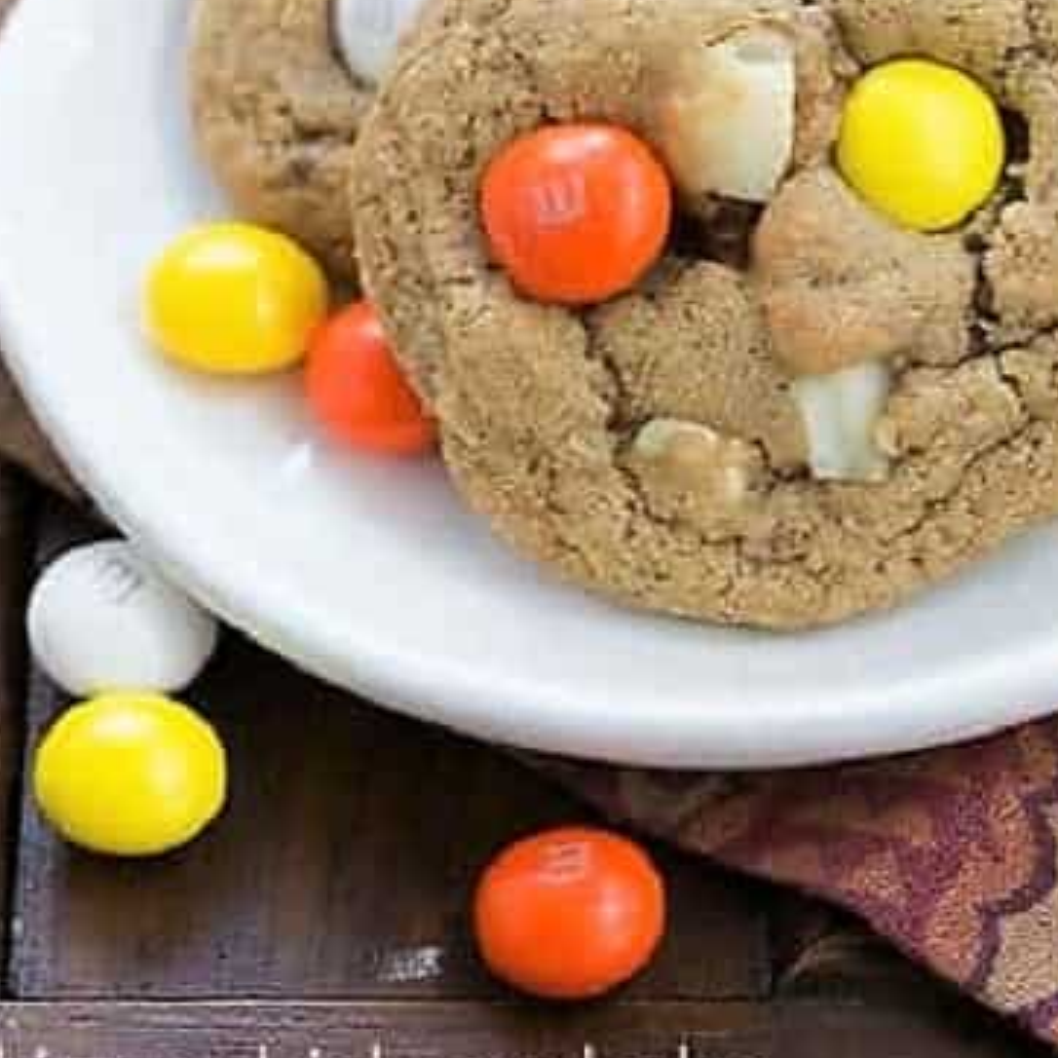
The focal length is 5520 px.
For a two-finger grasp, how wide is the yellow candy at [130, 773], in mm? Tell me briefly.

15 millimeters wide.

How wide should I open the fingers to get around the white candy at [115, 623], in mm? Tell me briefly.

Just about 15 millimeters.

gripper aperture needed for the candy-coated chocolate candy at [568, 913], in mm? Tell me briefly.

About 15 millimeters across.

